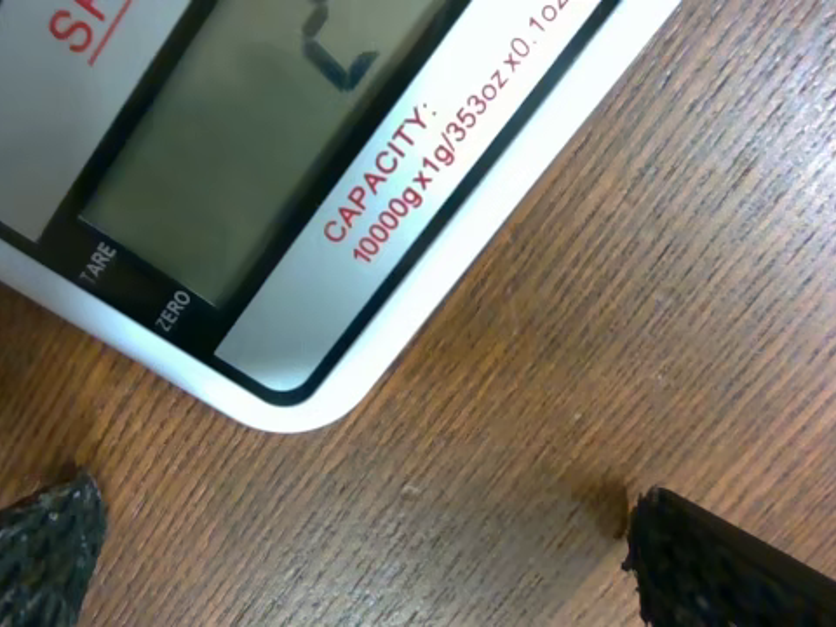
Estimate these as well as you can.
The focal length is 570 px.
**Question:** Work out how the tool tip must move in its own frame to touch the scale near (234,171). Answer in a sentence.
**Answer:** The hand-frame displacement from the fingertips to the scale near (234,171) is 1.6 centimeters left, 5.8 centimeters up and 0.2 centimeters back.

